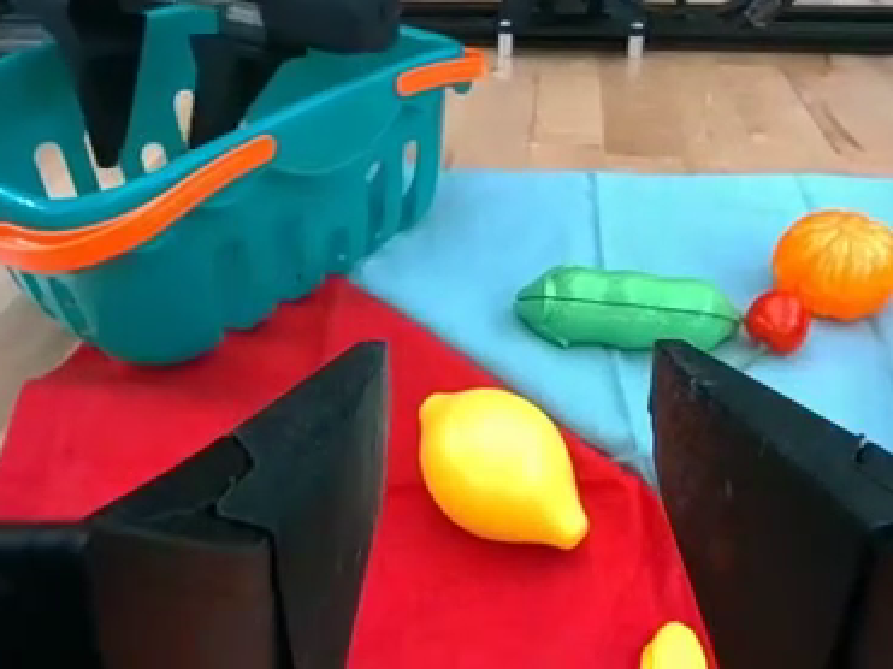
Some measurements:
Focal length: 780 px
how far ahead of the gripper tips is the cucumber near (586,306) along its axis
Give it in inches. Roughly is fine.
7in.

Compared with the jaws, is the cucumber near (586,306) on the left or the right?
Right.

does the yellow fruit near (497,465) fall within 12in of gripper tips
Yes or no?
Yes.

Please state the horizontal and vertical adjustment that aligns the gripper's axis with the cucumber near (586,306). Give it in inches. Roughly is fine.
Right 2in; down 3in.

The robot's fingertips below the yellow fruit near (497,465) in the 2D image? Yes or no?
No.

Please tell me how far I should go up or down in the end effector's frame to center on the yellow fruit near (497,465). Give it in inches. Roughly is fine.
Down 3in.

